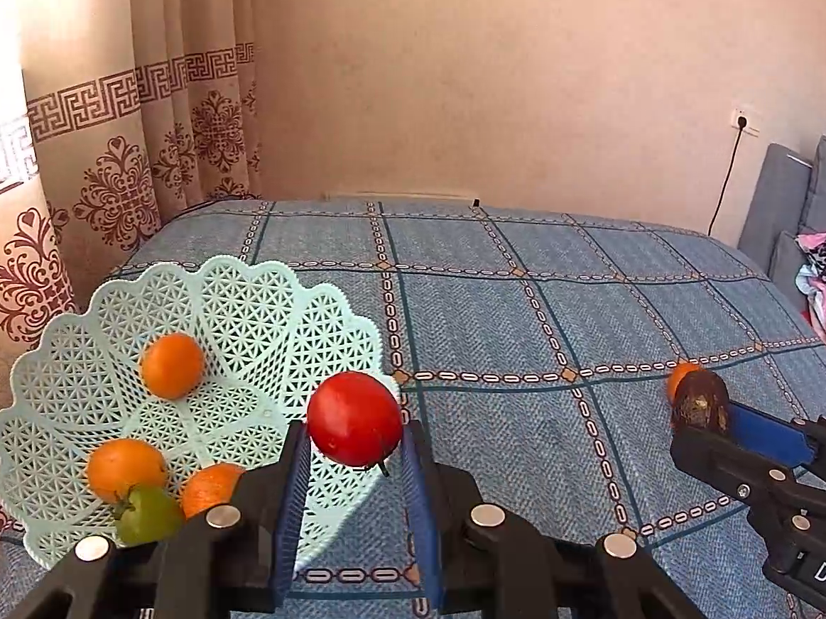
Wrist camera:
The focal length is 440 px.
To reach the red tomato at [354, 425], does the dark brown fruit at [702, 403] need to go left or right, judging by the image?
Left.
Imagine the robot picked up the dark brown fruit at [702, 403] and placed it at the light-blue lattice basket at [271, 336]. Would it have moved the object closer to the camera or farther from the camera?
Farther.
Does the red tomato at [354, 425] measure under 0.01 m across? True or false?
False.
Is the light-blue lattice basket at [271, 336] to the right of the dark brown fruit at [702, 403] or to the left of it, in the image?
Left.
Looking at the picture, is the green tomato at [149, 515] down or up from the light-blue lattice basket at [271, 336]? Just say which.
Down.
